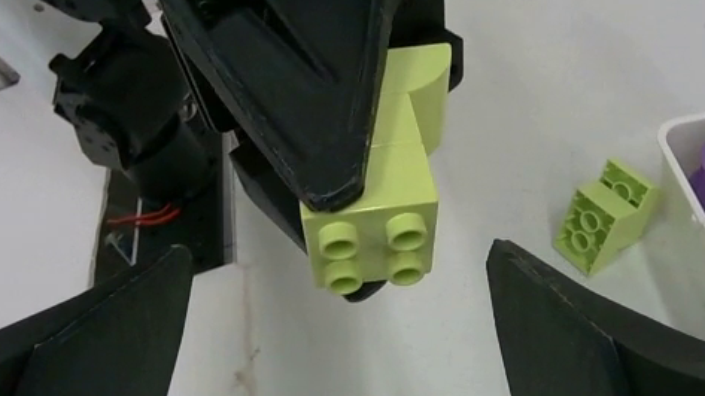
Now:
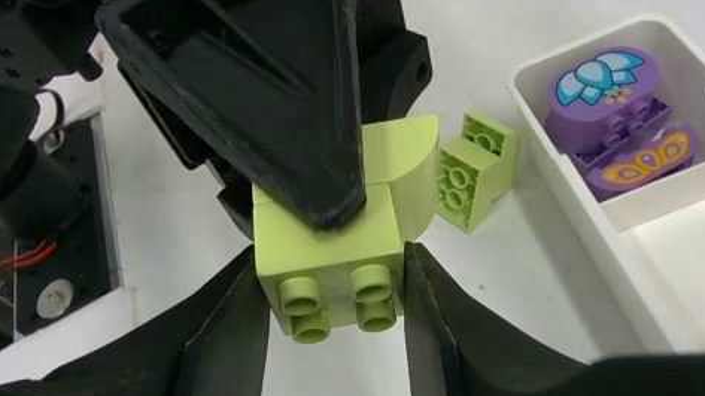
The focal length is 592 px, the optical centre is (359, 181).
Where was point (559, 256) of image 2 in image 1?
[682, 319]
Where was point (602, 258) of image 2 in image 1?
out of view
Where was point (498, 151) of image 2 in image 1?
[636, 202]
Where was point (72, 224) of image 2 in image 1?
[195, 193]
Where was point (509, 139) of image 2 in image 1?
[650, 192]
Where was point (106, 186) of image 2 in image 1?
[230, 164]
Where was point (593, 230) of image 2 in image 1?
out of view
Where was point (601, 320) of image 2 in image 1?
out of view
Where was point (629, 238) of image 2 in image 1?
out of view
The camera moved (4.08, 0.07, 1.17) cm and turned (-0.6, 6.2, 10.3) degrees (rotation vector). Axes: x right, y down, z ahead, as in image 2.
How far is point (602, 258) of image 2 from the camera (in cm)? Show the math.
In image 1: out of view, so can't triangulate
Depth by eye ≈ 28.8 cm
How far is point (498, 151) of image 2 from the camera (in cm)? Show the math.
In image 1: (636, 202)
Lens distortion: small
Without the rotation = (636, 202) rotated by (0.6, -6.2, -10.3) degrees = (561, 153)
Disparity in x = 561 - 498 = 63 px
Pixels from centre = 561 - 359 = 202 px
Depth = (focal length * move right - pixels from centre * move ahead) / disparity = (592 * 4.08 - 202 * 1.17) / 63 = (2415.36 - 236.34) / 63 = 2179.02 / 63 = 34.6 cm
